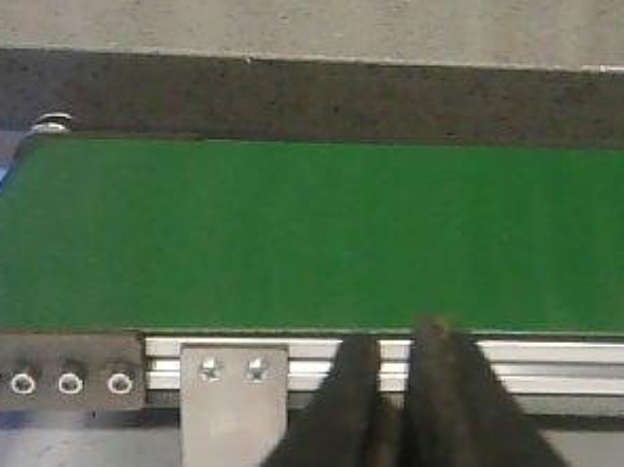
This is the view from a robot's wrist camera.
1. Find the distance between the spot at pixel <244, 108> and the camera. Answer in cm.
about 51.2 cm
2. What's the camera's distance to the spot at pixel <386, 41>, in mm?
about 523 mm
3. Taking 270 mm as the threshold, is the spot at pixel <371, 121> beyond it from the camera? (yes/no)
yes
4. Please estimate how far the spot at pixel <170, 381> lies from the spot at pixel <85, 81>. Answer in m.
about 0.214 m
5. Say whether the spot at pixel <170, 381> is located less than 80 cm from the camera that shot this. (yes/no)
yes
